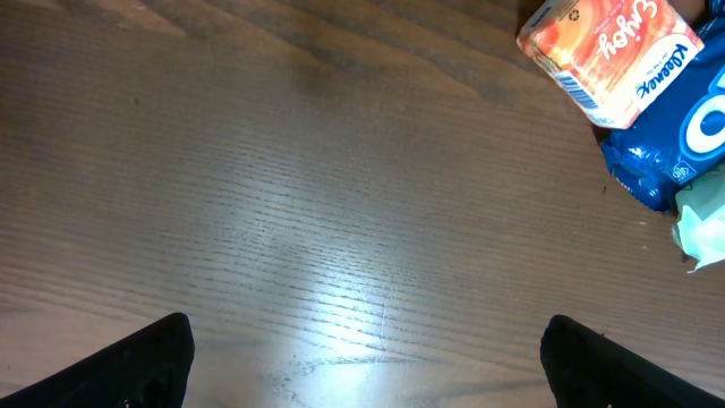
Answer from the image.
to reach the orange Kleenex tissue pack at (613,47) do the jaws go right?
Yep.
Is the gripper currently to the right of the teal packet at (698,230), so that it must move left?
Nope.
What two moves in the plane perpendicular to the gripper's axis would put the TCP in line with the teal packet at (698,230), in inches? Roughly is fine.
right by 7 and down by 1
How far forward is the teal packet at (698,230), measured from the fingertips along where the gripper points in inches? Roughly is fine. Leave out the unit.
4
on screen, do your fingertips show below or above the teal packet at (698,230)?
Below.
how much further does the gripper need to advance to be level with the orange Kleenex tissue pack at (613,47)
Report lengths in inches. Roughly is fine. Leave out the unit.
5
